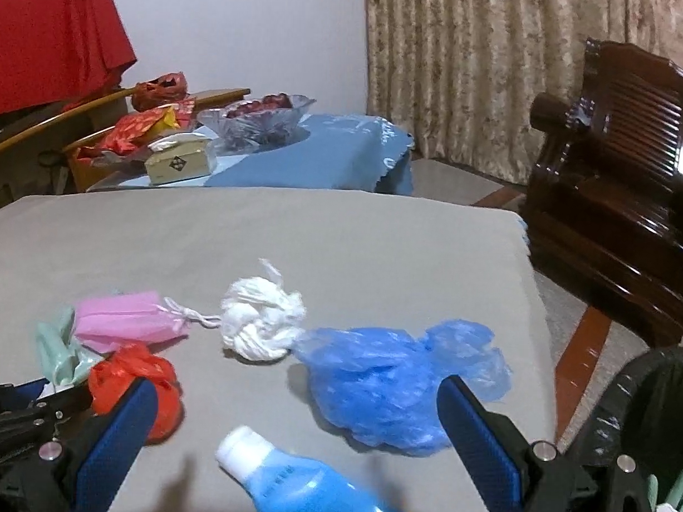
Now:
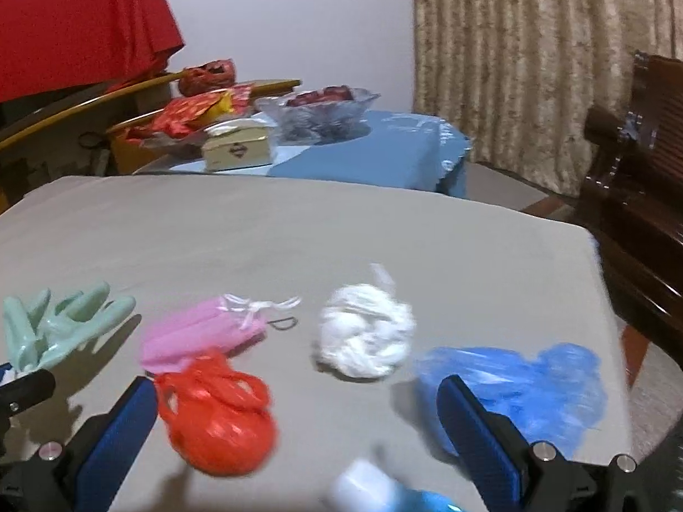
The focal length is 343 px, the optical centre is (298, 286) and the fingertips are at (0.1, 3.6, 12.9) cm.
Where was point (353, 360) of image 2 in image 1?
[249, 344]
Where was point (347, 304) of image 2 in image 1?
[239, 295]
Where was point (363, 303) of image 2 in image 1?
[253, 293]
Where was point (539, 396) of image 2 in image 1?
[414, 369]
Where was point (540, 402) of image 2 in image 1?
[415, 374]
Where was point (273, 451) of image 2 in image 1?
[177, 423]
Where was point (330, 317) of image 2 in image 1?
[228, 307]
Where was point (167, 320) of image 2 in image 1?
[97, 318]
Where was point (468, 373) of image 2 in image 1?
[343, 350]
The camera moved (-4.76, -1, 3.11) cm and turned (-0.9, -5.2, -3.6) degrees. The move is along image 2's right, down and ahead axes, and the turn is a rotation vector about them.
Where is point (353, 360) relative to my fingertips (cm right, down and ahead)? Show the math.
Match in image 1: (249, 344)
Lens distortion: small
Without the rotation = (249, 344) rotated by (0.9, 5.2, 3.6) degrees = (277, 336)
Disparity in x = 277 − 353 = -76 px
Pixels from centre = 277 − 298 = -21 px
Depth = (focal length × move right − pixels from centre × move ahead) / disparity = (343 × (-4.76) − (-21) × 3.11) / (-76) = (-1632.68 − (-65.31)) / (-76) = -1567.37 / (-76) = 20.6 cm
Right of the camera = (x − centre x) × depth / focal length = (353 − 298) × 20.6 / 343 = 3.3 cm
Down from the camera = (y − centre y) × depth / focal length = (360 − 286) × 20.6 / 343 = 4.4 cm
Offset = (right, down, depth) − fingertips = (3.3, 4.4, 20.6) − (0.1, 3.6, 12.9) = (3.2, 0.8, 7.7) cm
Between the fingers? no
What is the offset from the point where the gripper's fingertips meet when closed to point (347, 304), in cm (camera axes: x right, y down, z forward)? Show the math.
Match in image 1: (239, 295)
Lens distortion: small
Without the rotation = (239, 295) rotated by (0.9, 5.2, 3.6) degrees = (270, 287)
Disparity in x = 270 − 347 = -77 px
Pixels from centre = 270 − 298 = -28 px
Depth = (focal length × move right − pixels from centre × move ahead) / disparity = (343 × (-4.76) − (-28) × 3.11) / (-77) = (-1632.68 − (-87.08)) / (-77) = -1545.6 / (-77) = 20.1 cm
Right of the camera = (x − centre x) × depth / focal length = (347 − 298) × 20.1 / 343 = 2.9 cm
Down from the camera = (y − centre y) × depth / focal length = (304 − 286) × 20.1 / 343 = 1.1 cm
Offset = (right, down, depth) − fingertips = (2.9, 1.1, 20.1) − (0.1, 3.6, 12.9) = (2.8, -2.5, 7.2) cm
Between the fingers? no
